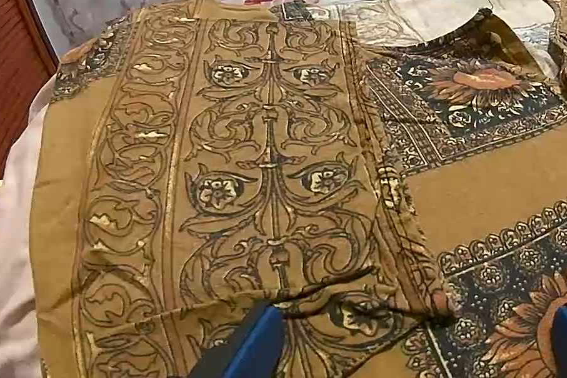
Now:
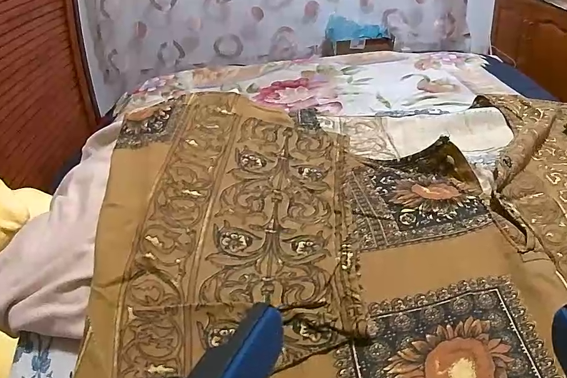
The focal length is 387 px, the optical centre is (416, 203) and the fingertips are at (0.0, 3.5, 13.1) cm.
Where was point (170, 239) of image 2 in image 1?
[125, 213]
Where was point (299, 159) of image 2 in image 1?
[292, 60]
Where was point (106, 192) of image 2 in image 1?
[39, 166]
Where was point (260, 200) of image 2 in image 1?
[247, 124]
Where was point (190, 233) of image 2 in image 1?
[153, 196]
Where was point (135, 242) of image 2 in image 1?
[79, 230]
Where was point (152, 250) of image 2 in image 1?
[102, 236]
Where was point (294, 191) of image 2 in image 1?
[293, 102]
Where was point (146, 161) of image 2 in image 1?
[86, 108]
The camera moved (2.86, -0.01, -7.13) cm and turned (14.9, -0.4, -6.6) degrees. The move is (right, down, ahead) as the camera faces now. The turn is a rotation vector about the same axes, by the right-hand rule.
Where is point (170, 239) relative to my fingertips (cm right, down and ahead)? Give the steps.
Match in image 1: (125, 213)
Lens distortion: large, but it mostly cancels out here
Without the rotation = (125, 213) rotated by (-14.9, 0.4, 6.6) degrees = (116, 281)
Parallax in x = 116 − 170 = -54 px
Pixels from centre = 116 − 416 = -300 px
Depth = (focal length × move right − pixels from centre × move ahead) ÷ parallax = (387 × 2.86 − (-300) × (-7.13)) ÷ (-54) = (1106.82 − 2139) ÷ (-54) = -1032.18 ÷ (-54) = 19.1 cm
Right of the camera ≈ -14.3 cm
Down from the camera ≈ 2.1 cm
Offset = (right, down, depth) − fingertips = (-14.3, 2.1, 19.1) − (0.0, 3.5, 13.1) = (-14.3, -1.4, 6.0) cm
Is that point where the fingertips would close? no
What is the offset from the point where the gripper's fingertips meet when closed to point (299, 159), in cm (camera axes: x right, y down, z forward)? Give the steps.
Match in image 1: (292, 60)
Lens distortion: large, but it mostly cancels out here
Without the rotation = (292, 60) rotated by (-14.9, 0.4, 6.6) degrees = (313, 155)
Parallax in x = 313 − 299 = 14 px
Pixels from centre = 313 − 416 = -103 px
Depth = (focal length × move right − pixels from centre × move ahead) ÷ parallax = (387 × 2.86 − (-103) × (-7.13)) ÷ 14 = (1106.82 − 734.39) ÷ 14 = 372.43 ÷ 14 = 26.6 cm
Right of the camera ≈ -8.4 cm
Down from the camera ≈ -3.2 cm
Offset = (right, down, depth) − fingertips = (-8.4, -3.2, 26.6) − (0.0, 3.5, 13.1) = (-8.4, -6.7, 13.5) cm
Is that point where the fingertips would close? no
